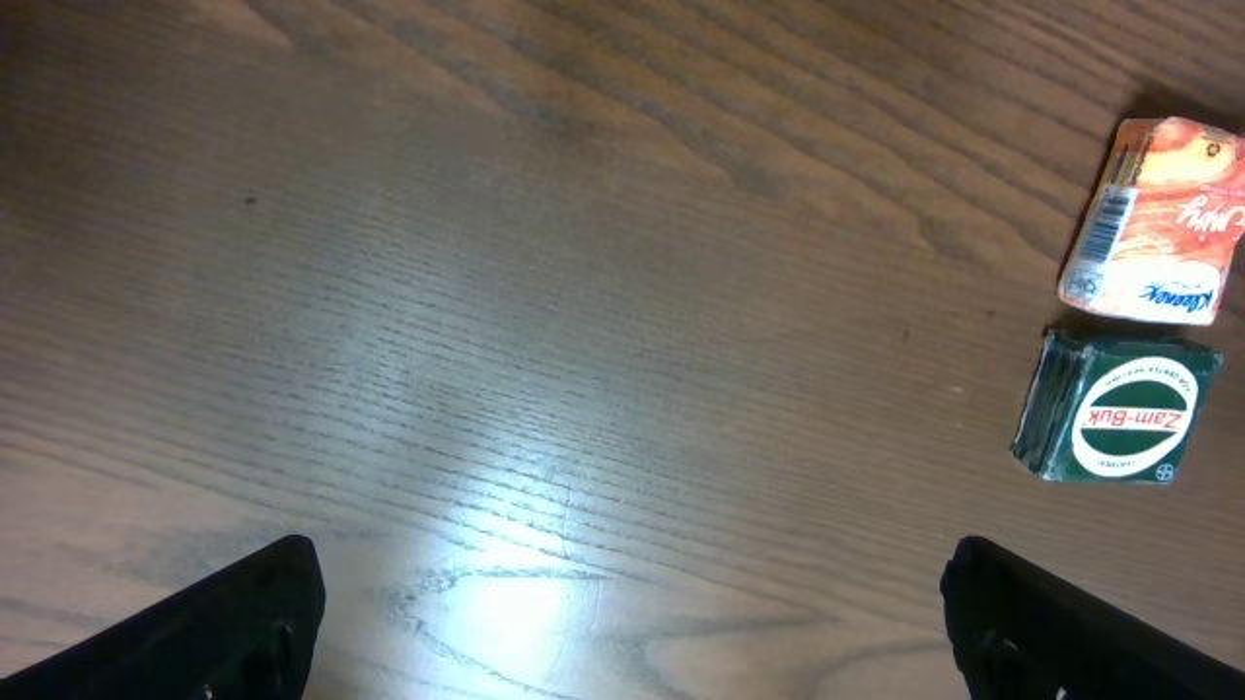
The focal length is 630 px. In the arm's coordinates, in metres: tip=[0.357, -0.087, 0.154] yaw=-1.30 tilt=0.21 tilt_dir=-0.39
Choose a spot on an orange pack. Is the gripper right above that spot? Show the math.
Orange pack: pixel (1148, 265)
Going straight down, the gripper lands at: (571, 317)
Offset right in the picture ≈ 0.219 m
Offset up in the picture ≈ 0.023 m
Picture right, in the arm's axes = (cos(yaw), sin(yaw)) = (cos(-1.30), sin(-1.30)) = (0.267, -0.964)
Picture up, in the arm's axes = (-sin(yaw), cos(yaw)) = (0.964, 0.267)
Move = offset right × picture right + offset up × picture up = 0.219 × (0.267, -0.964) + 0.023 × (0.964, 0.267) = (0.081, -0.205) m
Target = tip + move = (0.357, -0.087) + (0.081, -0.205) = (0.438, -0.292) m
Length of the move = √(0.081² + (-0.205)²) = 0.220 m
Lined up (within 0.02 m)? 0.220 ≥ 0.02, so no
